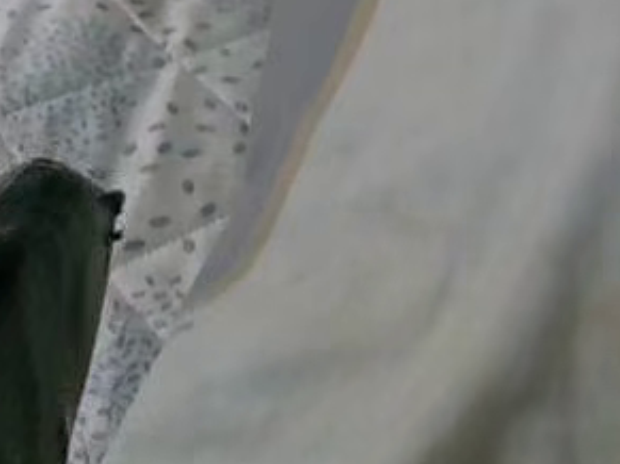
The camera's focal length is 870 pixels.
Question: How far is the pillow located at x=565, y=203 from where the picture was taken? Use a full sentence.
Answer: From where the picture was taken, the pillow located at x=565, y=203 is about 18.2 centimeters away.

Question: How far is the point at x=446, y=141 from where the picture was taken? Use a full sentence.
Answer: The estimated depth of the point at x=446, y=141 from the camera is 20.5 centimeters.

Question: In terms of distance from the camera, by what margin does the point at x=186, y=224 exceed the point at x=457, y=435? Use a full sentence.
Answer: The depth of the point at x=186, y=224 exceeds that of the point at x=457, y=435 by 17.1 centimeters.

